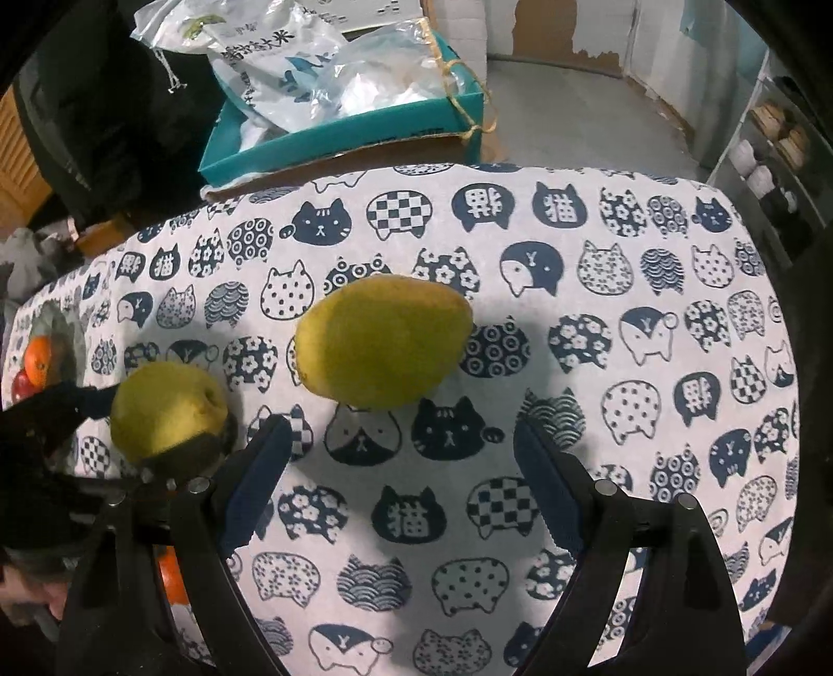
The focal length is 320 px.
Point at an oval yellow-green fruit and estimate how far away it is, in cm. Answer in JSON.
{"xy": [383, 346], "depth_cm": 12.4}
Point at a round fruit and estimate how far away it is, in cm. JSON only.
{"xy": [167, 411], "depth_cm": 12.7}
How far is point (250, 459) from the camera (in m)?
0.083
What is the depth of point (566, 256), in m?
0.174
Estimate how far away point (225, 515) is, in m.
0.062
